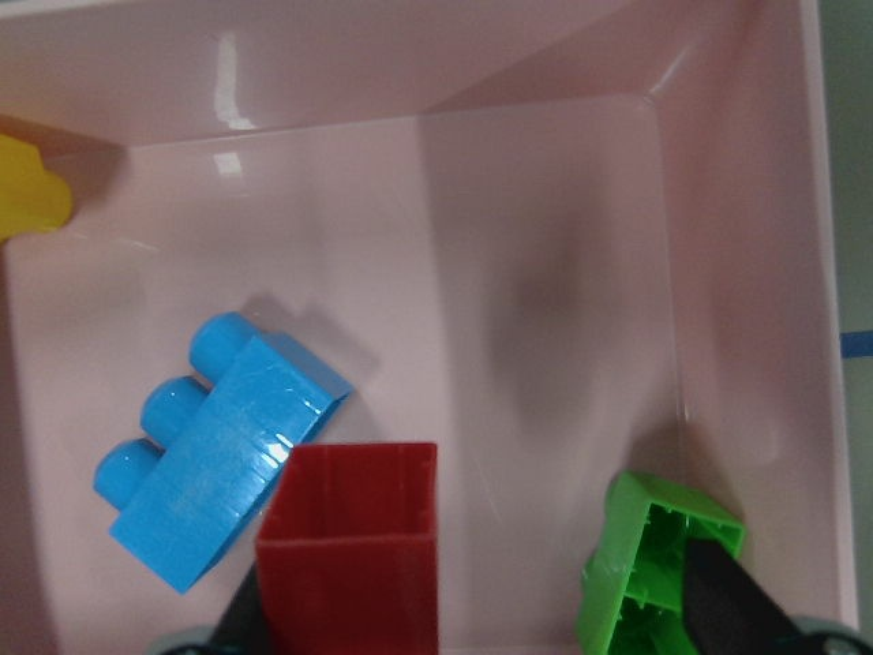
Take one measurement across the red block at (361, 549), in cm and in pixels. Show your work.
Actual span ≈ 3.3 cm
Edges: (257, 549), (435, 549)
Span in pixels = 435 - 257 = 178 px
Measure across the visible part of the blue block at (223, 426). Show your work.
Actual span ≈ 9.8 cm
Edges: (129, 549), (291, 339)
Span in pixels = √((291 - 129)² + (549 - 339)²) = 265 px
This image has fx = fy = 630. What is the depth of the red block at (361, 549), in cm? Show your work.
Distance from the camera = focal length × actual span / span in pixels = 630 × 3.3 / 178 = 11.7 cm
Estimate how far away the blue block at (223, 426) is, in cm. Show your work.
Distance from the camera = focal length × actual span / span in pixels = 630 × 9.8 / 265 = 23.3 cm
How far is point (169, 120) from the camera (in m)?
0.236
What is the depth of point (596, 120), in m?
0.249
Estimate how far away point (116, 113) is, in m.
0.224
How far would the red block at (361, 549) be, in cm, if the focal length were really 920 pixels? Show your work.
Distance from the camera = focal length × actual span / span in pixels = 920 × 3.3 / 178 = 17.1 cm
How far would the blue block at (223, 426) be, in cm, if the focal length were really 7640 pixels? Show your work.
Distance from the camera = focal length × actual span / span in pixels = 7640 × 9.8 / 265 = 282.5 cm
